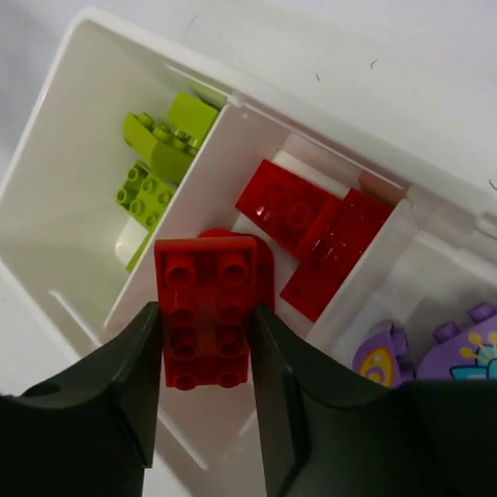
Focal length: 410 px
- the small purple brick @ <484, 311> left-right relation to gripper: right
